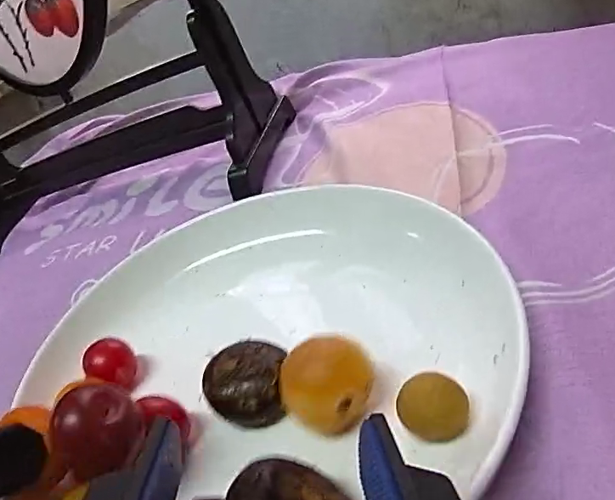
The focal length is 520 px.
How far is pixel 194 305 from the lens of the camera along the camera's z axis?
0.308 m

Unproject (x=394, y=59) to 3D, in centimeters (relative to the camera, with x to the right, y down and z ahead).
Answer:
(8.8, -19.0, 49.3)

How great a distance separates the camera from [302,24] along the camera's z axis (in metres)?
0.984

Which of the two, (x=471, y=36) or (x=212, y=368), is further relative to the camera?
(x=471, y=36)

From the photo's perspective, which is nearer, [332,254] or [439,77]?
[332,254]

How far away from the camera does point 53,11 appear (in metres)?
0.377

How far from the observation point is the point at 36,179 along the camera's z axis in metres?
0.529

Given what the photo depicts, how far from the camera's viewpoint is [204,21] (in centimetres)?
37.8

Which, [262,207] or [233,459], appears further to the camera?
[262,207]

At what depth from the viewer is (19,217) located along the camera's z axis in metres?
0.568

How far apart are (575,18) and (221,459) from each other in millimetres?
997

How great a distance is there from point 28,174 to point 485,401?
536mm

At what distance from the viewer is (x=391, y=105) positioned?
414mm

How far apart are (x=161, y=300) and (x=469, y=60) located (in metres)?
0.329

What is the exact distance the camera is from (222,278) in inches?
12.34

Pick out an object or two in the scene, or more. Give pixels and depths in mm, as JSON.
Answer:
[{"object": "dark brown fruit", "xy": [247, 383], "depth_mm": 217}, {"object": "blurred yellow-orange fruit", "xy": [328, 383], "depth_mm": 198}]

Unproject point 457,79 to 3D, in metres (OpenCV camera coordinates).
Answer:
(0.124, -0.142, 0.405)

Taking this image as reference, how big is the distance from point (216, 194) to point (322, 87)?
18.0 cm
